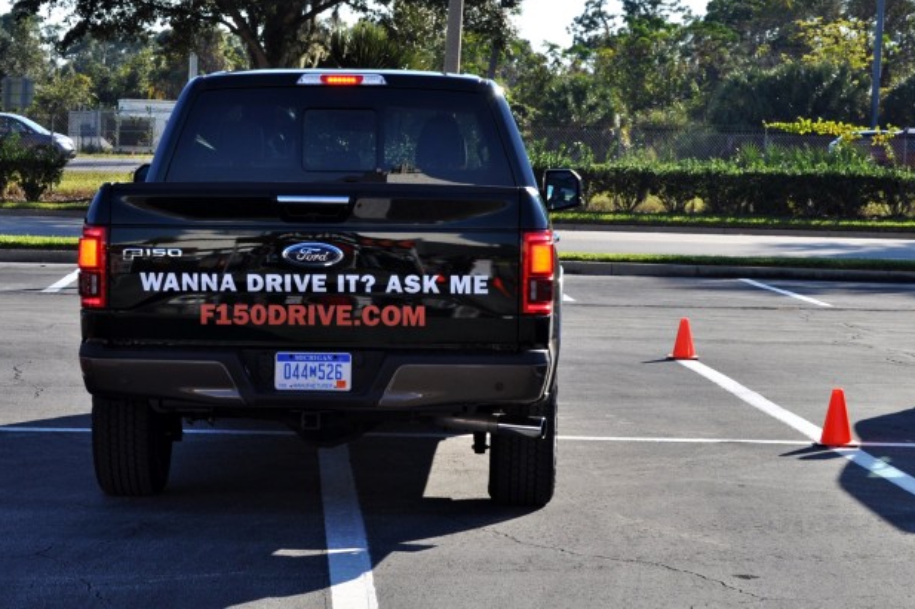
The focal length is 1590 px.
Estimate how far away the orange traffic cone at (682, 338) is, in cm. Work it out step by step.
Edges: (687, 317), (675, 360)
Real span ≈ 36.6 cm
Span in pixels = √((687 - 675)² + (360 - 317)²) = 45 px
Distance from the camera = focal length × real span / span in pixels = 1590 × 36.6 / 45 = 1293.2 cm
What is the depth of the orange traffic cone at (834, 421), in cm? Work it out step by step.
Edges: (842, 388), (828, 448)
Real span ≈ 35.8 cm
Span in pixels = √((842 - 828)² + (448 - 388)²) = 62 px
Distance from the camera = focal length × real span / span in pixels = 1590 × 35.8 / 62 = 918.1 cm
